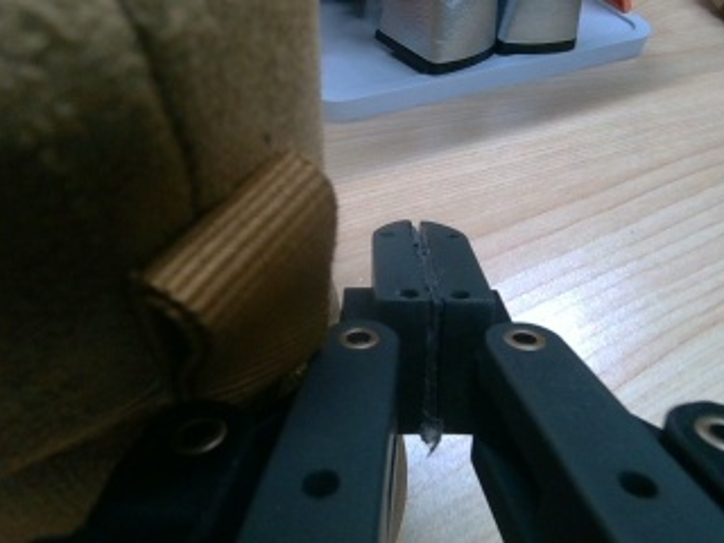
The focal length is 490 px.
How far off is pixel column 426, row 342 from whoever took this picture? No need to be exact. 0.09 meters, roughly.
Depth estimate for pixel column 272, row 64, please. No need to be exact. The camera is 0.07 meters from pixel column 272, row 64.
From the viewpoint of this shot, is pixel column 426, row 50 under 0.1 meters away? No
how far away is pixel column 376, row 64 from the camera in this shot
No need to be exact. Depth: 0.26 meters.
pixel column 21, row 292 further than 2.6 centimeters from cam Yes
